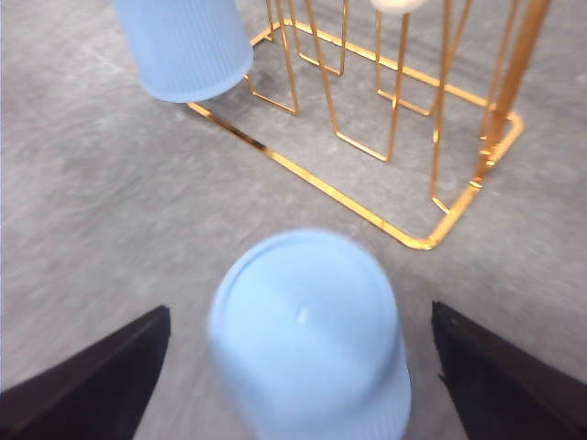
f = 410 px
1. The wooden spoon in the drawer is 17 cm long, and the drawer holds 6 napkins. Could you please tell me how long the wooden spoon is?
17 cm
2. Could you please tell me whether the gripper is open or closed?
The gripper is open.
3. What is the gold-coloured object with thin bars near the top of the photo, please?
A wire rack
4. I wonder if the spot at pixel (x=145, y=78) is further away from the camera than the spot at pixel (x=351, y=16). Answer in JSON.
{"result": false}
5. How far is the spot at (x=307, y=335) from me, looking through this camera? Answer in millimeters. Answer in JSON.
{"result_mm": 121}
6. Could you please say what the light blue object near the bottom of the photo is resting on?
A grey surface
